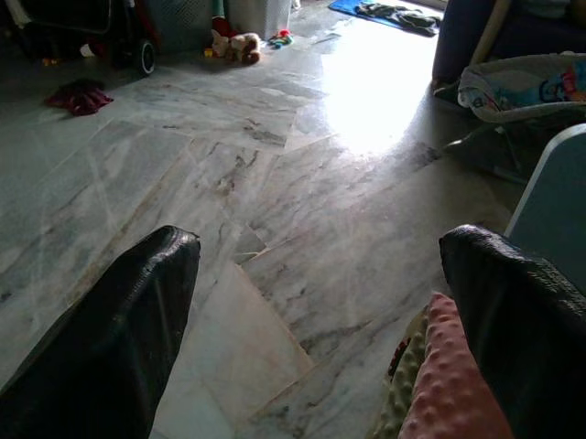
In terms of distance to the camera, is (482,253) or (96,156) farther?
(96,156)

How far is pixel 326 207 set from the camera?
109.5 cm

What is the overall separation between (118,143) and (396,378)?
110.2 cm

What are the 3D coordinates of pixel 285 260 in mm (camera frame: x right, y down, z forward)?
(-25, 110, 954)

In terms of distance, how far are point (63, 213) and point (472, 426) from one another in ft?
3.369

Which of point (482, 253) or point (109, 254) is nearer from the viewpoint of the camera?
point (482, 253)

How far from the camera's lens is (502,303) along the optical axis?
2.94 inches

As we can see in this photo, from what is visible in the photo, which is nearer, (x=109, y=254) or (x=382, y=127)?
(x=109, y=254)

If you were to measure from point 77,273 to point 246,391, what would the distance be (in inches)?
19.04

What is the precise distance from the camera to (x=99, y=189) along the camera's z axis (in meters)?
1.054

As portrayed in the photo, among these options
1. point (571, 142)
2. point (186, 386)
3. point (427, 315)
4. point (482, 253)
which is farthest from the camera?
point (186, 386)

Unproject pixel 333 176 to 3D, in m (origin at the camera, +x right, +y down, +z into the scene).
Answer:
(0.122, -0.129, 1.190)

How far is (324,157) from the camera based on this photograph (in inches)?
49.09

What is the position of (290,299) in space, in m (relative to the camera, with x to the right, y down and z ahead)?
(-0.011, 0.194, 0.882)

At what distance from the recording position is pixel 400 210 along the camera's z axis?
1.111 m

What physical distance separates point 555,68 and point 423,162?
57.3 cm

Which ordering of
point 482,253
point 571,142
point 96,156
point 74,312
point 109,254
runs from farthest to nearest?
point 96,156, point 109,254, point 571,142, point 482,253, point 74,312

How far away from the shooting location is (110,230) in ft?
3.163

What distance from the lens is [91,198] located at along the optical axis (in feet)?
3.381

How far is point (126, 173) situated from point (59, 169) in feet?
0.634

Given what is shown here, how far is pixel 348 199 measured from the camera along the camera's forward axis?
3.688ft

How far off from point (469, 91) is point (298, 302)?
36.76 inches

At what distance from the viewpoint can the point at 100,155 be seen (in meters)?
1.153
